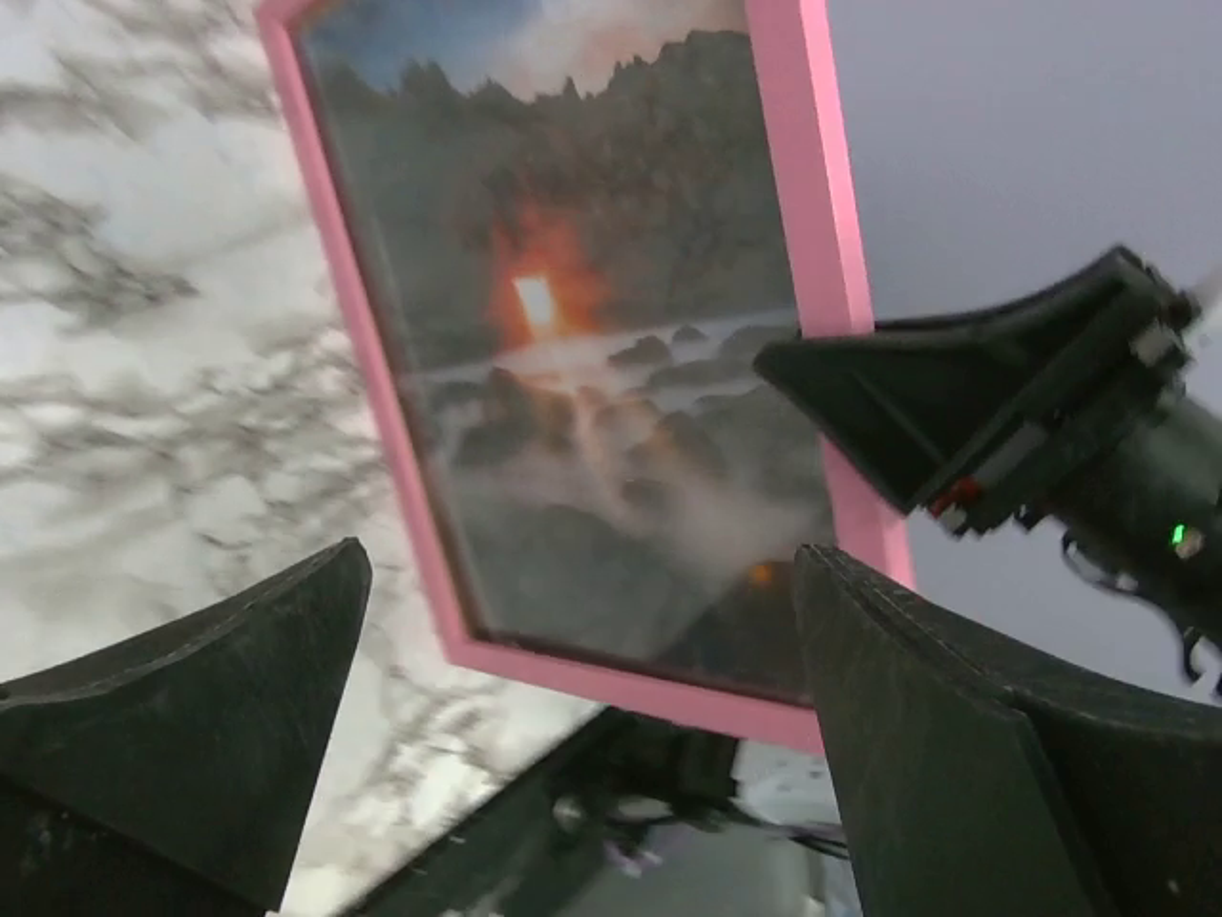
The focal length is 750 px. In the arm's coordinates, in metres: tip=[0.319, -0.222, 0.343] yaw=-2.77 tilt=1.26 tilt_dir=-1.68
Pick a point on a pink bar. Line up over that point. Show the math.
Pink bar: at (791, 37)
Going straight down, the gripper lands at: (2, 564)
Offset right in the image ≈ 0.105 m
Offset up in the image ≈ 0.179 m
Image right, in the arm's axes = (cos(yaw), sin(yaw)) = (cos(-2.77), sin(-2.77)) = (-0.932, -0.363)
Image up, in the arm's axes = (-sin(yaw), cos(yaw)) = (0.363, -0.932)
Move = offset right × image right + offset up × image up = 0.105 × (-0.932, -0.363) + 0.179 × (0.363, -0.932) = (-0.033, -0.205) m
New position = tip + move = (0.319, -0.222) + (-0.033, -0.205) = (0.286, -0.427) m
Length of the move = √((-0.033)² + (-0.205)²) = 0.208 m
Lined up to begin with (within 0.02 m)? 0.208 ≥ 0.02, so no
